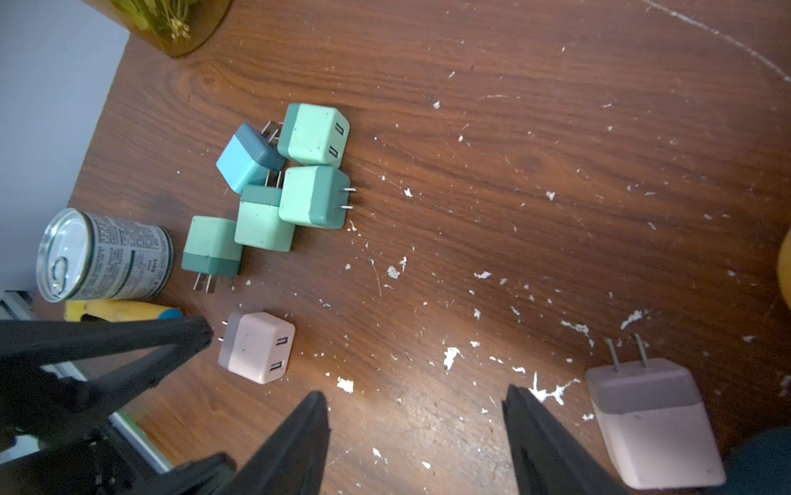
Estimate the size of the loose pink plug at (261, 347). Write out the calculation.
Actual size ≈ 5.3 cm
Edges: (223, 337), (289, 355)
Size in pixels = √((289 − 223)² + (355 − 337)²) = 68 px
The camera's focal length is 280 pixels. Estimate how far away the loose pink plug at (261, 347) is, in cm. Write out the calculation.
Depth = focal length × actual size / size in pixels = 280 × 5.3 / 68 = 21.8 cm
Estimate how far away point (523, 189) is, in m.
0.19
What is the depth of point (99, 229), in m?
0.25
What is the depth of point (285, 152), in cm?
23.6
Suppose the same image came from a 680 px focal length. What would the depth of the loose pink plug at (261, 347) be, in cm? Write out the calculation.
Depth = focal length × actual size / size in pixels = 680 × 5.3 / 68 = 53.0 cm
